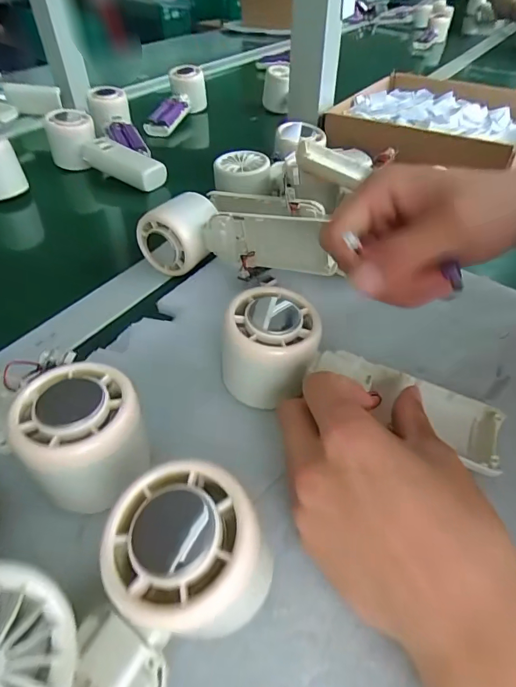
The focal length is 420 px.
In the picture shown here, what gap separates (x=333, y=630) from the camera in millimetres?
176

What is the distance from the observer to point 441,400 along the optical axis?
0.817 feet

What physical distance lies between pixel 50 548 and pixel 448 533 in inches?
6.85

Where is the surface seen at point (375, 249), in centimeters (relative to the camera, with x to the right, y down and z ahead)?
(5.7, -4.6, 20.4)

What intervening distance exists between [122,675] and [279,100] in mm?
756

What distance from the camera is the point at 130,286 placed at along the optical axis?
0.36m

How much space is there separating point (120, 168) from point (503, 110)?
447 mm

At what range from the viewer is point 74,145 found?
518 millimetres

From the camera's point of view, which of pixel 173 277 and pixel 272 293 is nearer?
pixel 272 293

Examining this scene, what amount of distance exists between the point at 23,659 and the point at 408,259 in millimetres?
206

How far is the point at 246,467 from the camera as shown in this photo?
0.752 feet

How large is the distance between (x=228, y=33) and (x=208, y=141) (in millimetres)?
748

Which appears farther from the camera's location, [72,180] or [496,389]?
[72,180]

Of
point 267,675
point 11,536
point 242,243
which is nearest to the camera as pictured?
point 267,675

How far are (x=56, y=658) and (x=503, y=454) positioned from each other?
0.23 meters

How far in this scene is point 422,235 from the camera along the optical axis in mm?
194

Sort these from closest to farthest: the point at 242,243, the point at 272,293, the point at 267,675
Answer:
the point at 267,675, the point at 272,293, the point at 242,243

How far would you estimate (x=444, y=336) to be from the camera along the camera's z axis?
303 millimetres

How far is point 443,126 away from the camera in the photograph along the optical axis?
42.0cm

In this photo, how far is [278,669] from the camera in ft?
0.55

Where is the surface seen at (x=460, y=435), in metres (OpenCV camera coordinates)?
(0.116, 0.053, 0.240)

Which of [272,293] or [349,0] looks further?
[349,0]

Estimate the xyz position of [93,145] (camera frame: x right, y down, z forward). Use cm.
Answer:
(-19.7, -23.7, 50.2)
